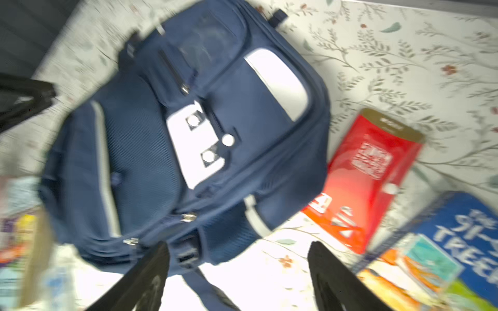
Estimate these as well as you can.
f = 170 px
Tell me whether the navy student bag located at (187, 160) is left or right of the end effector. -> Left.
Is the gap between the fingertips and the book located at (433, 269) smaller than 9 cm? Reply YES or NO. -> NO.
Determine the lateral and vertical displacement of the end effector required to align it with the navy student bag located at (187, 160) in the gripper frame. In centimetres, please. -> 6.9 cm to the left; 3.0 cm down.
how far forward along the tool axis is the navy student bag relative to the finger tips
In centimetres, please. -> 14.7 cm.
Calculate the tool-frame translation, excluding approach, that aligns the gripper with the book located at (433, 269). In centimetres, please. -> 19.2 cm to the right; 8.7 cm down.
